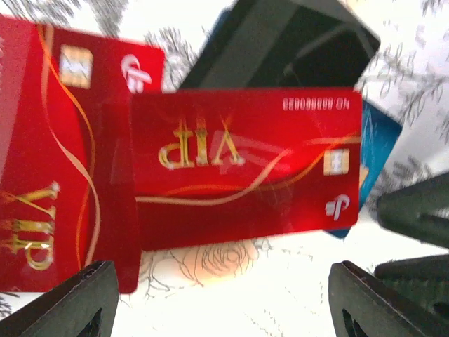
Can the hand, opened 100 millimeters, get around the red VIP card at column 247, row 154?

yes

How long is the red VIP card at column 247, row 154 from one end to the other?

around 85 millimeters

